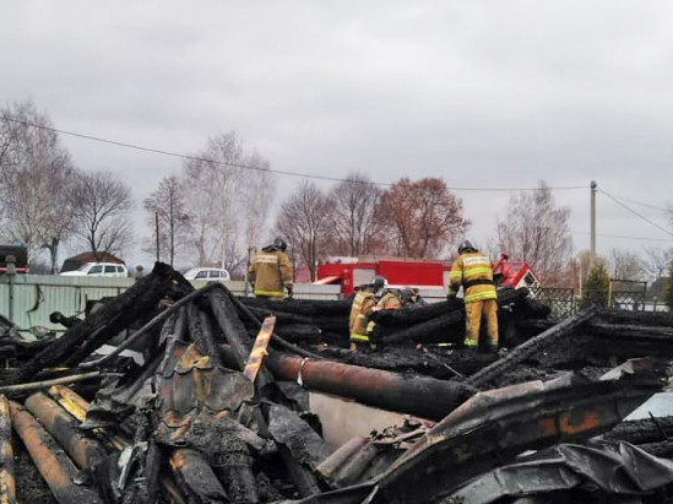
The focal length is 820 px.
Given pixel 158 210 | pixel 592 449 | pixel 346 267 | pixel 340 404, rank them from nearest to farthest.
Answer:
pixel 592 449 → pixel 340 404 → pixel 346 267 → pixel 158 210

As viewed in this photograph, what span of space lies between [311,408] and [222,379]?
743mm

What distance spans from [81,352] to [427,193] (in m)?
46.0

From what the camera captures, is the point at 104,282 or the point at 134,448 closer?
the point at 134,448

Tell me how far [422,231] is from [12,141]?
83.4 ft

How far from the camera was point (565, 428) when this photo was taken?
13.6 ft

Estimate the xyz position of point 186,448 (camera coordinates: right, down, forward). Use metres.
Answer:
(-0.96, 1.26, 5.25)

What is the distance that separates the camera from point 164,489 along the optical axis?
5108mm

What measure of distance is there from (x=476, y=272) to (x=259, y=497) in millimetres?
5299

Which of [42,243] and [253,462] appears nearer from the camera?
[253,462]

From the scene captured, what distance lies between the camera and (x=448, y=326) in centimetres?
997

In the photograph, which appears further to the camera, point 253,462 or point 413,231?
point 413,231

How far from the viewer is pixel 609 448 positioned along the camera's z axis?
3933mm

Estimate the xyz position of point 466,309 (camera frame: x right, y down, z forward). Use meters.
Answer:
(1.55, 0.69, 9.72)

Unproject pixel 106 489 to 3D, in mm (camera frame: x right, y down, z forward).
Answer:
(-1492, 1546, 5309)

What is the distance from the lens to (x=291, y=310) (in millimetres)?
9976

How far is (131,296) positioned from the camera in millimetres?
9810

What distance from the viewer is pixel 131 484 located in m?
5.14

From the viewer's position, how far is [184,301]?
8.66m

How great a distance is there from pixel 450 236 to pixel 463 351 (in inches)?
1813

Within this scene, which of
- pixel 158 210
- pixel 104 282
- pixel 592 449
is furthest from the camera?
pixel 158 210

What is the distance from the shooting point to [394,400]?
5.63 metres

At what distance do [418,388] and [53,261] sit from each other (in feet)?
144
